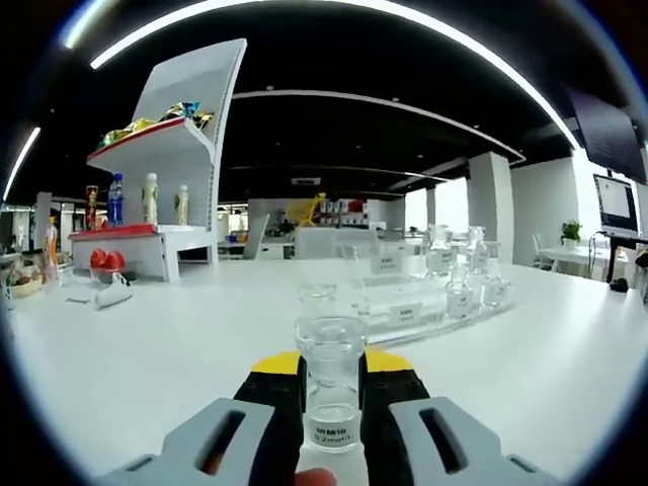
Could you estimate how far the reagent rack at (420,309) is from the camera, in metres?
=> 0.259 metres
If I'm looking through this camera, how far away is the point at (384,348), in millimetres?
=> 235 millimetres
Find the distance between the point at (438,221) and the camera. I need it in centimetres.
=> 519.8 centimetres
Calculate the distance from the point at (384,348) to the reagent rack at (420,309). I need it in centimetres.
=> 7.2 centimetres
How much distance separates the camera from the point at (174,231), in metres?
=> 0.533 metres
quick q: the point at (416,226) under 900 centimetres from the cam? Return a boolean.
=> true
